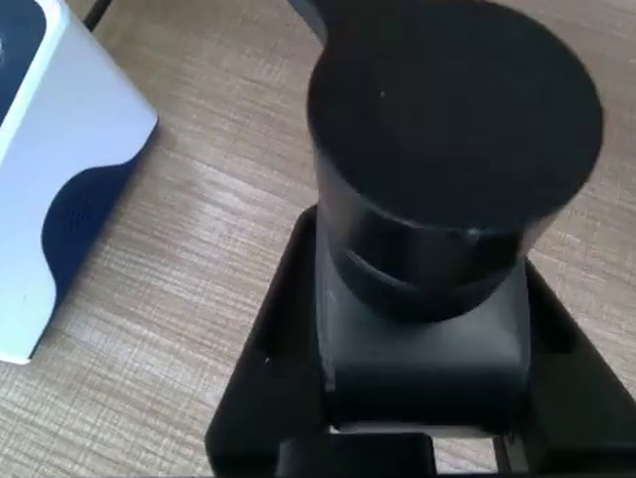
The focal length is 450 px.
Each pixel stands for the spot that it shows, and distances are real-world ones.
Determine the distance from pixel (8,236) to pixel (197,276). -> 70 mm.
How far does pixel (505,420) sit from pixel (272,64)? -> 209 mm.
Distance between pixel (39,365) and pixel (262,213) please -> 110 mm.
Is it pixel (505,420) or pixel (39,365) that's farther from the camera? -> Pixel (39,365).
